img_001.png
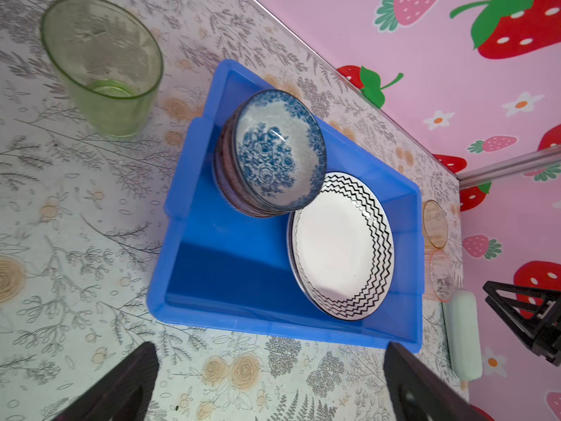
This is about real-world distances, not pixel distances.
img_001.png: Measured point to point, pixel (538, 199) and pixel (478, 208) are 0.124 m apart.
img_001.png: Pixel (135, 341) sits 0.237 m from the camera.
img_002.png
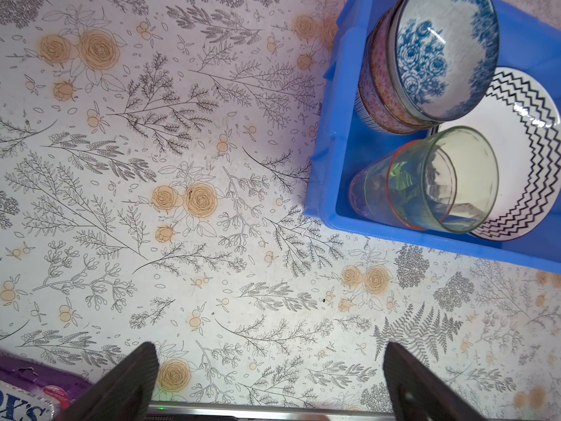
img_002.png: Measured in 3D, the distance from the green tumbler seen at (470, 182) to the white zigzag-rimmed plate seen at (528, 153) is 0.223 m.
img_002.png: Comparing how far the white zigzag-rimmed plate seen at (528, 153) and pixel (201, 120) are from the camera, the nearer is pixel (201, 120).
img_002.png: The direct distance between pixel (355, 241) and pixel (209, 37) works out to 0.302 m.
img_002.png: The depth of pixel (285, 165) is 0.307 m.
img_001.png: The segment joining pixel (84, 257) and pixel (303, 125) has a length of 0.267 m.
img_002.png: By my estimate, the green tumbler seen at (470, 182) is 0.230 m from the camera.
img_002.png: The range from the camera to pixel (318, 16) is 0.315 m.
